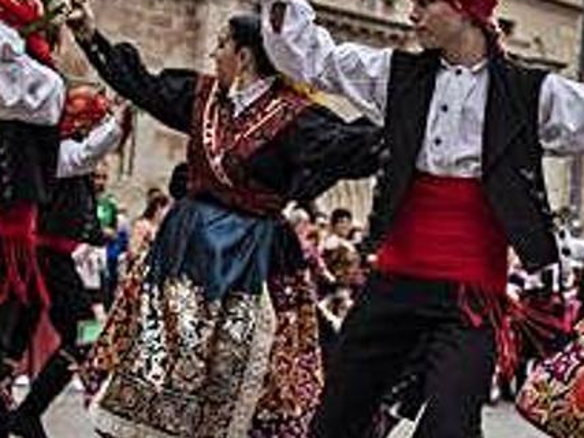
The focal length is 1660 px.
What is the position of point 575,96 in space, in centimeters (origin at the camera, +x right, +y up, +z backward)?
(80, 35, -470)

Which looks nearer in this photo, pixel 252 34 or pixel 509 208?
pixel 509 208

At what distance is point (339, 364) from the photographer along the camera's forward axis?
469 centimetres

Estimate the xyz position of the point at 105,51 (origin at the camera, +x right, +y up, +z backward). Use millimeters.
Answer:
(-644, 580, -5733)

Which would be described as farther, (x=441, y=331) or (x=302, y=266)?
(x=302, y=266)

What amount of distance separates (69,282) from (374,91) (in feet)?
9.39

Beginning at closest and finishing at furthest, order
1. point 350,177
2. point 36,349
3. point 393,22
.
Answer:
point 350,177 → point 36,349 → point 393,22

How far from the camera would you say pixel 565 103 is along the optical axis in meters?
4.71

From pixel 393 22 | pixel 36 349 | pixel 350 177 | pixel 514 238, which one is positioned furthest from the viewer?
pixel 393 22

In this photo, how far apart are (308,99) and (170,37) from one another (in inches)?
944

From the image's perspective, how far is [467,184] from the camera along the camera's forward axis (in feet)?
15.2

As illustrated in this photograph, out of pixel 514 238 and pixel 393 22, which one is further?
pixel 393 22

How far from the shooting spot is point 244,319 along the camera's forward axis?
18.3 ft

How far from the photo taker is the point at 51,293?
739 cm

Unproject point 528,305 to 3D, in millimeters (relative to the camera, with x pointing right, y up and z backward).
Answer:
(1032, -379, -7252)

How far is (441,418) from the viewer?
434cm

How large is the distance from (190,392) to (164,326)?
0.80ft

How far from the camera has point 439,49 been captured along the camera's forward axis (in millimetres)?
4794

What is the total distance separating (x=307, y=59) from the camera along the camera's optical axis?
490 cm

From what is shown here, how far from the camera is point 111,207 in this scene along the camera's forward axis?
14.5m

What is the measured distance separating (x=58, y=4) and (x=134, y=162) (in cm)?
2311

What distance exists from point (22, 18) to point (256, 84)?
3.21 feet

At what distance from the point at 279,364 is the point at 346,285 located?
13.5ft
